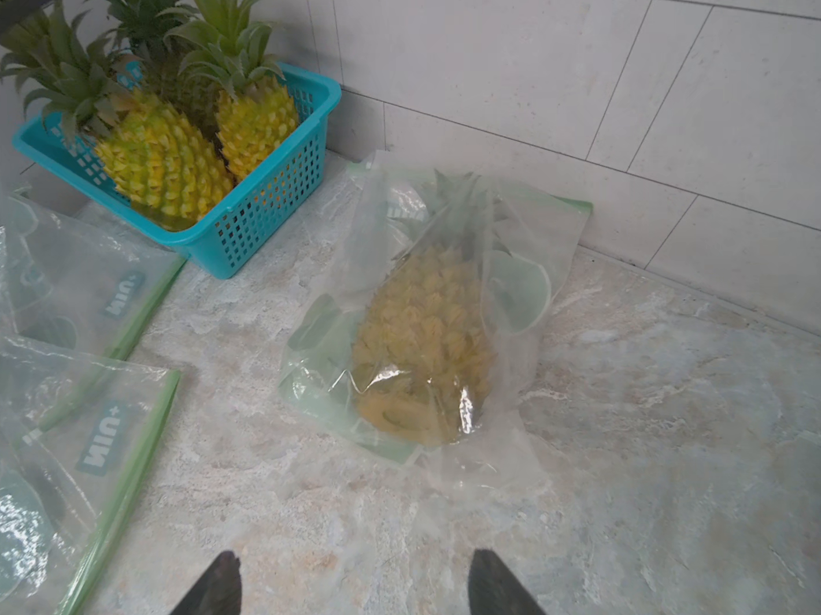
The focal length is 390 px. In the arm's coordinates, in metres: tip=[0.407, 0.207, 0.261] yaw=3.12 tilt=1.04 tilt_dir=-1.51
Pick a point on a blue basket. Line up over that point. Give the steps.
Blue basket: pixel (276, 191)
Spot straight below the gripper: (397, 601)
Gap right in the image ≈ -0.117 m
Gap up in the image ≈ 0.370 m
Image right, in the arm's axes = (cos(yaw), sin(yaw)) = (cos(3.12), sin(3.12)) = (-1.000, 0.022)
Image up, in the arm's axes = (-sin(yaw), cos(yaw)) = (-0.022, -1.000)
Move = gap right × image right + gap up × image up = -0.117 × (-1.000, 0.022) + 0.370 × (-0.022, -1.000) = (0.109, -0.373) m
Target = tip + move = (0.407, 0.207) + (0.109, -0.373) = (0.516, -0.166) m
Length of the move = √(0.109² + (-0.373)²) = 0.389 m
Lined up before moving (within 0.02 m)? 0.389 ≥ 0.02, so no
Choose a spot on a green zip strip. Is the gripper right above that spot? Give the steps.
Green zip strip: pixel (114, 516)
Spot straight below the gripper: (397, 601)
Gap right in the image ≈ -0.253 m
Gap up in the image ≈ 0.060 m
Image right, in the arm's axes = (cos(yaw), sin(yaw)) = (cos(3.12), sin(3.12)) = (-1.000, 0.022)
Image up, in the arm's axes = (-sin(yaw), cos(yaw)) = (-0.022, -1.000)
Move = gap right × image right + gap up × image up = -0.253 × (-1.000, 0.022) + 0.060 × (-0.022, -1.000) = (0.252, -0.066) m
Target = tip + move = (0.407, 0.207) + (0.252, -0.066) = (0.659, 0.141) m
Length of the move = √(0.252² + (-0.066)²) = 0.260 m
Lined up (within 0.02 m)? 0.260 ≥ 0.02, so no
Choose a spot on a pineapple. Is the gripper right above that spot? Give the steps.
Pineapple: pixel (257, 114)
Spot straight below the gripper: (397, 601)
Gap right in the image ≈ -0.123 m
Gap up in the image ≈ 0.406 m
Image right, in the arm's axes = (cos(yaw), sin(yaw)) = (cos(3.12), sin(3.12)) = (-1.000, 0.022)
Image up, in the arm's axes = (-sin(yaw), cos(yaw)) = (-0.022, -1.000)
Move = gap right × image right + gap up × image up = -0.123 × (-1.000, 0.022) + 0.406 × (-0.022, -1.000) = (0.114, -0.409) m
Target = tip + move = (0.407, 0.207) + (0.114, -0.409) = (0.521, -0.202) m
Length of the move = √(0.114² + (-0.409)²) = 0.425 m
Lined up (within 0.02 m)? 0.425 ≥ 0.02, so no
